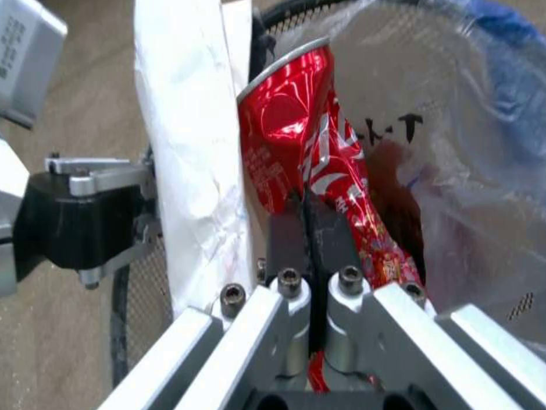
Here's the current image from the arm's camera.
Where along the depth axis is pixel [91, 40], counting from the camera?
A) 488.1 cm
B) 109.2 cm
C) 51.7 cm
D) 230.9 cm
B

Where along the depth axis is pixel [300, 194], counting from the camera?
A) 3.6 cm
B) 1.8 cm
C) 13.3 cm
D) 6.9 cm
C

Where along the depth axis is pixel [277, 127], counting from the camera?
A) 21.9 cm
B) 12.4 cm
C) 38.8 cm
B

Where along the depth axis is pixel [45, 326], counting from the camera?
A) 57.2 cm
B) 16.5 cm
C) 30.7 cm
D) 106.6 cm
A

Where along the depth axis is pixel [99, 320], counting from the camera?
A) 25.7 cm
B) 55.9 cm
B

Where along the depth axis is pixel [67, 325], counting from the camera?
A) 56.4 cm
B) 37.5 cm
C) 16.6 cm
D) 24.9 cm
A

